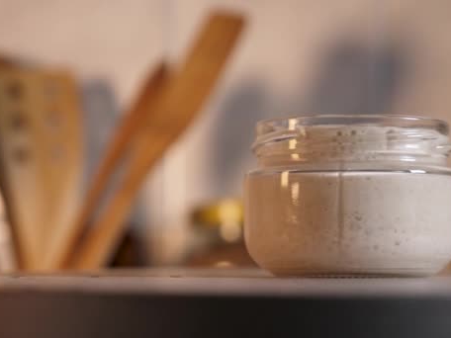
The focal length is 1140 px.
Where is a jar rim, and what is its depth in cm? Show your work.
Pixel: (351, 122)
Edges: (256, 124), (444, 122)
Size in the image = √((444 − 256)² + (124 − 122)²) = 188 px
Physical size ≈ 7.1 cm
Depth = focal length × physical size ÷ size in the image = 1140 × 7.1 ÷ 188 = 43.1 cm
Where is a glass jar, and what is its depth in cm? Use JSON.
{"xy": [353, 196], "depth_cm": 40.4}
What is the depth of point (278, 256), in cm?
41.7
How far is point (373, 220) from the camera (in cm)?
40.4
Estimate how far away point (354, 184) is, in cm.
40.5
